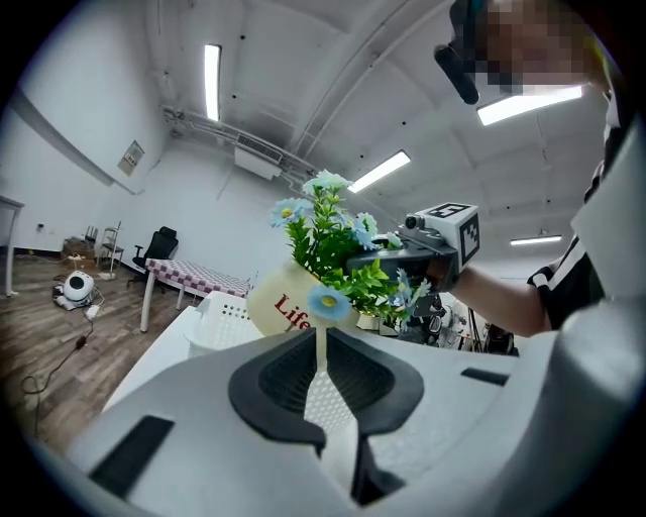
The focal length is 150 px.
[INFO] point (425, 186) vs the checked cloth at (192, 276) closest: the checked cloth at (192, 276)
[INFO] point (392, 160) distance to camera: 1.72 m
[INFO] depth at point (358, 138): 2.36 m
